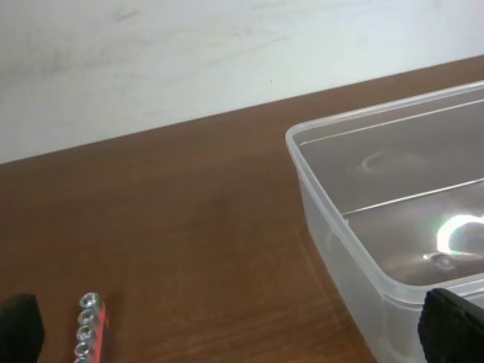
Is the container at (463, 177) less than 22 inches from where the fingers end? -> yes
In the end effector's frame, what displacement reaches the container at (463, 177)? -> right 8.5 inches; down 3.9 inches; forward 10.3 inches
